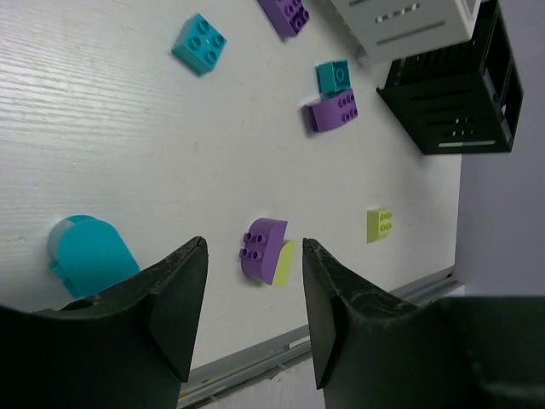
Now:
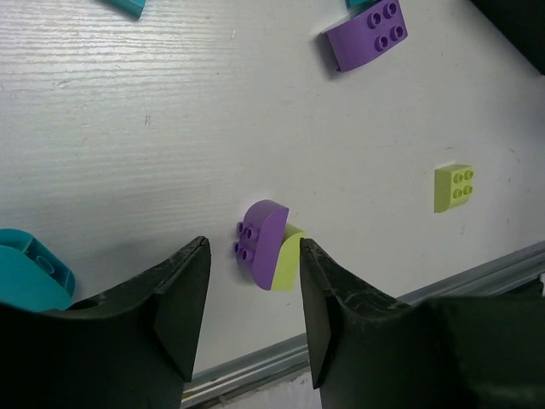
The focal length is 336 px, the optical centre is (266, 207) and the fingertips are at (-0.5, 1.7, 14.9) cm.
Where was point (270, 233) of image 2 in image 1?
[274, 238]
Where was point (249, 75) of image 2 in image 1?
[261, 125]
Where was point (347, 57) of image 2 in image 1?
[324, 123]
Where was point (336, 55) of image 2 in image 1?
[316, 121]
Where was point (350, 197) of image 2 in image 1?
[317, 223]
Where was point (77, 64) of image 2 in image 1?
[158, 98]
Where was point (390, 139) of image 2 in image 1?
[341, 184]
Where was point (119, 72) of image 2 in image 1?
[184, 109]
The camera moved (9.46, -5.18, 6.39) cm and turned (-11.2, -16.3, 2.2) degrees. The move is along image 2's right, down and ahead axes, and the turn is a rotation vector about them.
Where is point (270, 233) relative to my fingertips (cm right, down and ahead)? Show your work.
In image 1: (274, 238)
Lens distortion: small
Without the rotation = (274, 238) rotated by (11.2, 16.3, -2.2) degrees = (373, 169)
Shift in x = 373 - 270 = 103 px
Pixels from centre = 373 - 266 = 107 px
Depth = (focal length × move right - pixels from centre × move ahead) / shift = (336 × 9.46 - 107 × 6.39) / 103 = (3178.56 - 683.73) / 103 = 2494.83 / 103 = 24.2 cm
Right of the camera = (x - centre x) × depth / focal length = (270 - 266) × 24.2 / 336 = 0.3 cm
Down from the camera = (y - centre y) × depth / focal length = (233 - 207) × 24.2 / 336 = 1.9 cm
Offset = (right, down, depth) - fingertips = (0.3, 1.9, 24.2) - (-0.5, 1.7, 14.9) = (0.8, 0.2, 9.3) cm
Would closing now pinch that exact spot? no
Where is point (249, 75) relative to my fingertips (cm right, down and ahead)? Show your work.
In image 1: (261, 125)
Lens distortion: small
Without the rotation = (261, 125) rotated by (11.2, 16.3, -2.2) degrees = (357, 44)
Shift in x = 357 - 249 = 108 px
Pixels from centre = 357 - 266 = 91 px
Depth = (focal length × move right - pixels from centre × move ahead) / shift = (336 × 9.46 - 91 × 6.39) / 108 = (3178.56 - 581.49) / 108 = 2597.07 / 108 = 24.0 cm
Right of the camera = (x - centre x) × depth / focal length = (249 - 266) × 24.0 / 336 = -1.2 cm
Down from the camera = (y - centre y) × depth / focal length = (75 - 207) × 24.0 / 336 = -9.4 cm
Offset = (right, down, depth) - fingertips = (-1.2, -9.4, 24.0) - (-0.5, 1.7, 14.9) = (-0.7, -11.1, 9.1) cm
Would closing now pinch that exact spot? no
